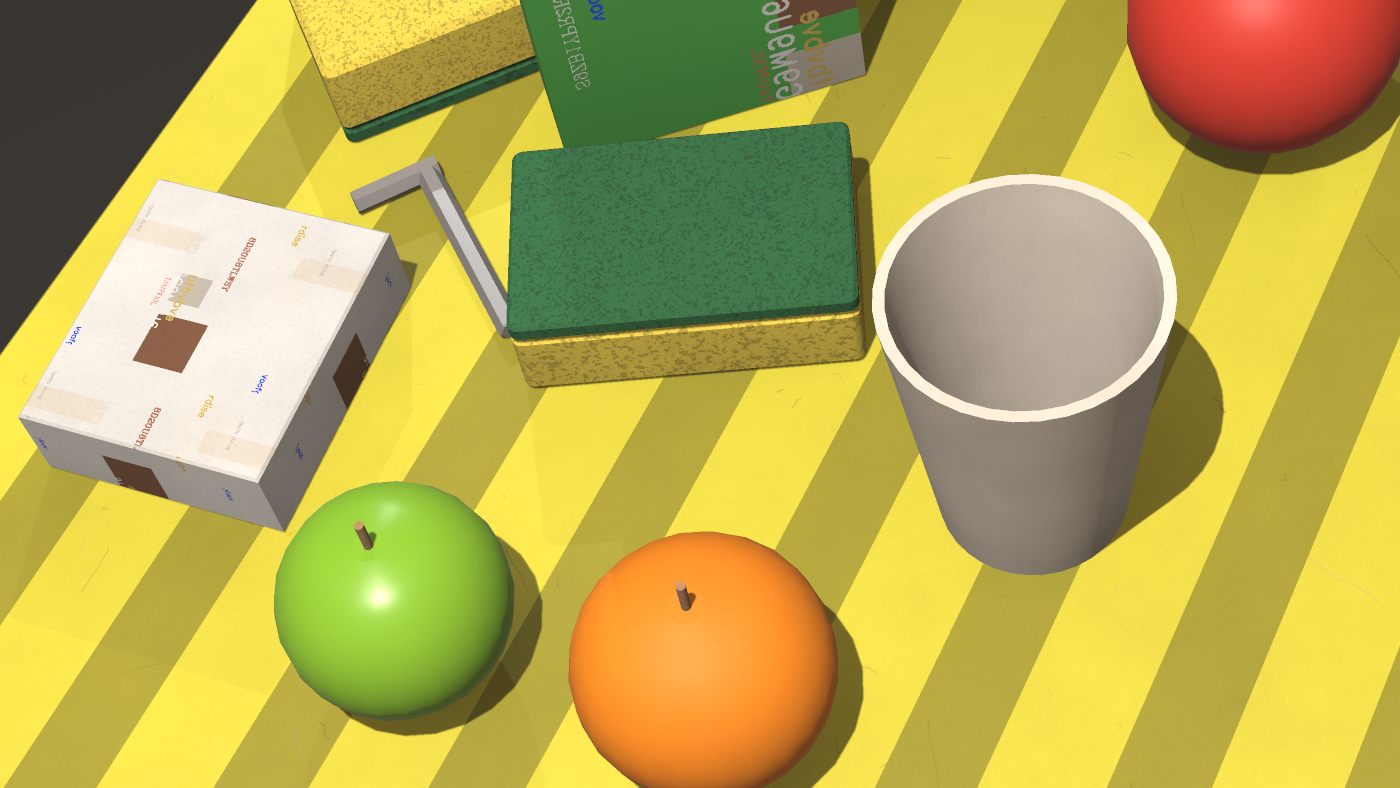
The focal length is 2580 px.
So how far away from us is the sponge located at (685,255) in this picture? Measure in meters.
0.711 m
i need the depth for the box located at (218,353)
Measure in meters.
0.717 m
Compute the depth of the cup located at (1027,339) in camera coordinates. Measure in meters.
0.676 m
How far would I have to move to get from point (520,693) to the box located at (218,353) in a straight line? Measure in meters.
0.131 m
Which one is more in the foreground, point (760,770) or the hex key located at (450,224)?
Point (760,770)
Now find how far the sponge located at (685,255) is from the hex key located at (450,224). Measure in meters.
0.085 m
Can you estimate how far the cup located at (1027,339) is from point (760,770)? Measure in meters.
0.138 m
